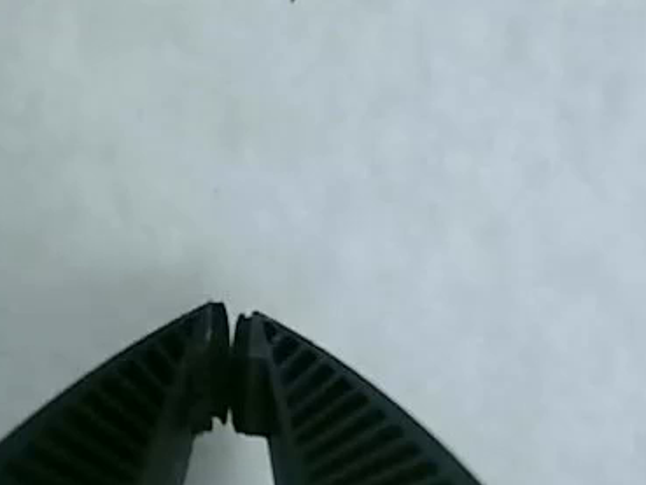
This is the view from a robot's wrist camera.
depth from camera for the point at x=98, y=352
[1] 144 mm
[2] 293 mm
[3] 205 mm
1

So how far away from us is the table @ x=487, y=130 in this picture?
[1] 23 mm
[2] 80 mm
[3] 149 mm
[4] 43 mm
3

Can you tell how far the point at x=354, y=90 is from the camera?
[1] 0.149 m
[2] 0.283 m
1

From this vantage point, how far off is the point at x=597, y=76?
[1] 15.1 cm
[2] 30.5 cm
1

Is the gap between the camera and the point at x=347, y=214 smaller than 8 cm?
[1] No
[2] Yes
1

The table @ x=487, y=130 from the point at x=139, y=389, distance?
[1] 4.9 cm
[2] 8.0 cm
2

